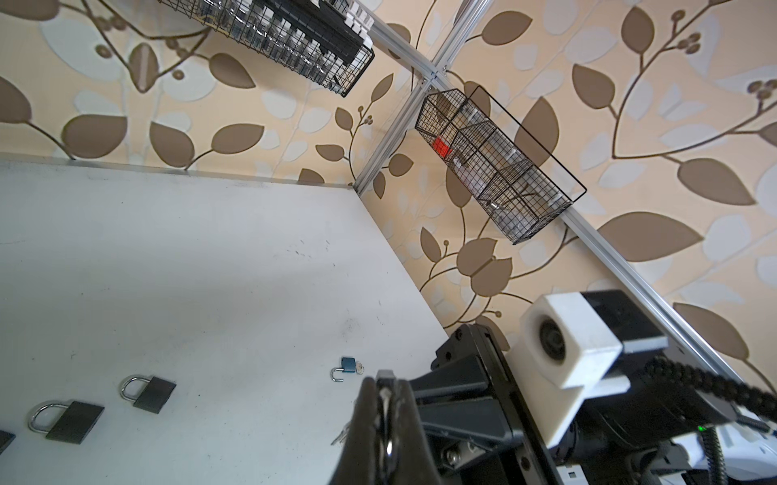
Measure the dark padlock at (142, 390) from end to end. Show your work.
Physical size ≈ 5.5 cm
Edges: (122, 383), (167, 399)
Size in the image = √((167 - 122)² + (399 - 383)²) = 48 px
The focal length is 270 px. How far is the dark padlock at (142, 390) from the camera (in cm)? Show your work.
Depth = focal length × physical size / size in the image = 270 × 5.5 / 48 = 30.9 cm
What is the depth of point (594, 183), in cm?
57.6
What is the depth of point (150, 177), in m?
0.51
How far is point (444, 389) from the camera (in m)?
0.16
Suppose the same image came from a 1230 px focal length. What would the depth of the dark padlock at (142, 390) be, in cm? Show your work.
Depth = focal length × physical size / size in the image = 1230 × 5.5 / 48 = 140.9 cm
